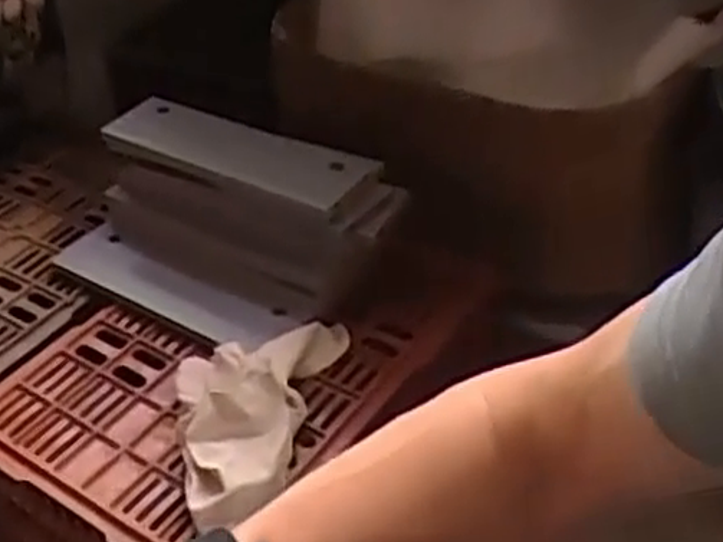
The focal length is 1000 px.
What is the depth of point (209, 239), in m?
0.903
